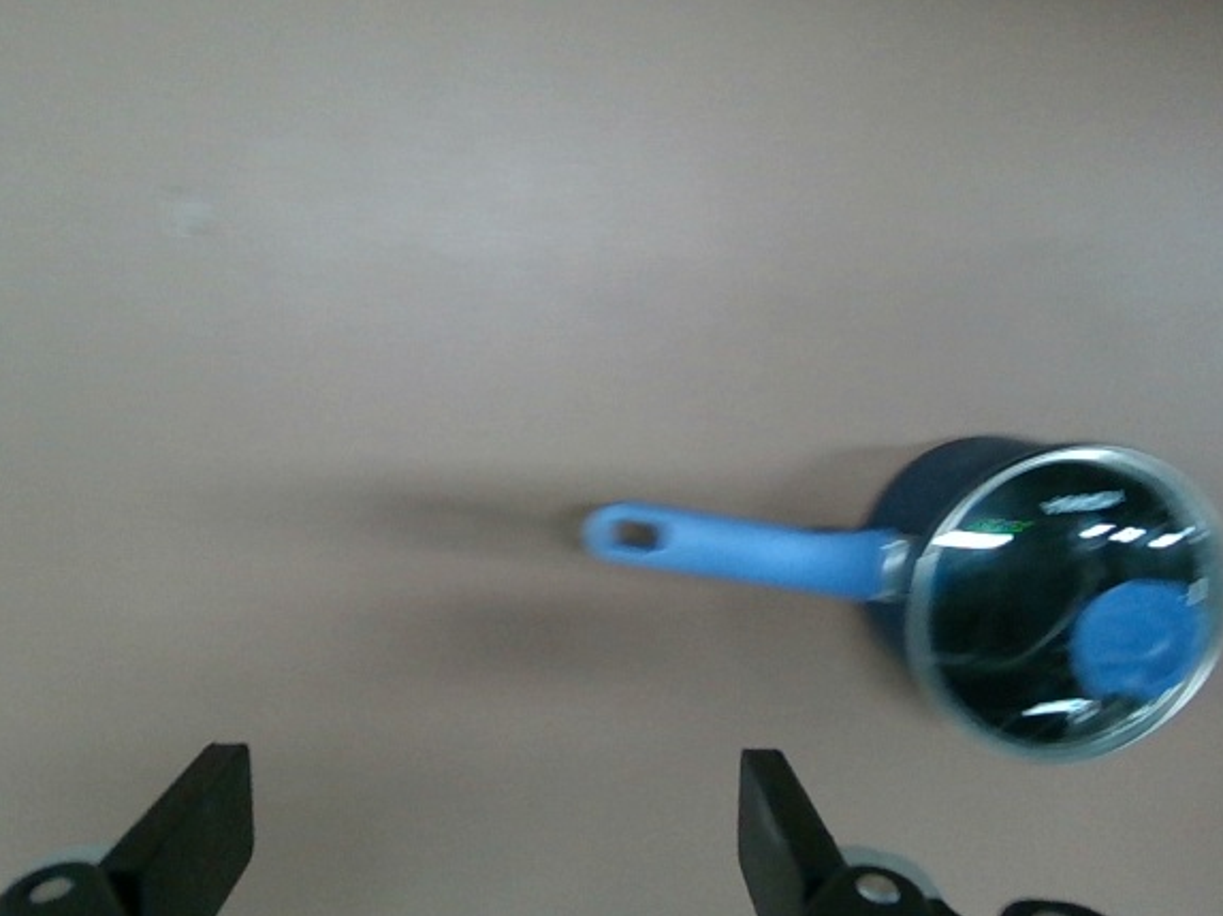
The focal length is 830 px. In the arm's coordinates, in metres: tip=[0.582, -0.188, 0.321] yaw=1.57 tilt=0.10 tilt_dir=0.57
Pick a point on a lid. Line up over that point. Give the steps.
Lid: at (1068, 586)
Going straight down, the gripper lands at: (503, 462)
Gap right in the picture ≈ 0.287 m
Gap up in the picture ≈ -0.055 m
Picture right, in the arm's axes = (cos(yaw), sin(yaw)) = (cos(1.57), sin(1.57)) = (0.001, 1.000)
Picture up, in the arm's axes = (-sin(yaw), cos(yaw)) = (-1.000, 0.001)
Move = gap right × picture right + gap up × picture up = 0.287 × (0.001, 1.000) + (-0.055) × (-1.000, 0.001) = (0.055, 0.287) m
Target = tip + move = (0.582, -0.188) + (0.055, 0.287) = (0.637, 0.099) m
Length of the move = √(0.055² + 0.287²) = 0.292 m
Already lined up (within 0.02 m)? 0.292 ≥ 0.02, so no
